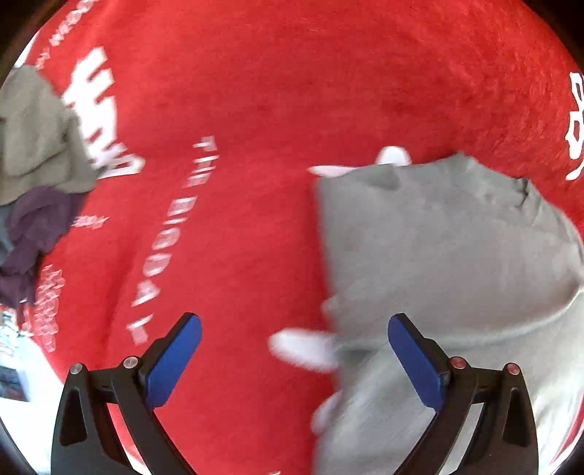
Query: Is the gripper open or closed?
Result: Open
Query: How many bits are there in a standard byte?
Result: Eight bits
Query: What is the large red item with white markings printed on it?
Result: A piece of fabric
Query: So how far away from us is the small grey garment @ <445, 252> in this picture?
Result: Around 0.171 m
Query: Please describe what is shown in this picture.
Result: A gripper with two blue-padded black fingers is positioned over red fabric with white printed markings, on which grey cloth lies, with further grey and purple cloth at the left edge.
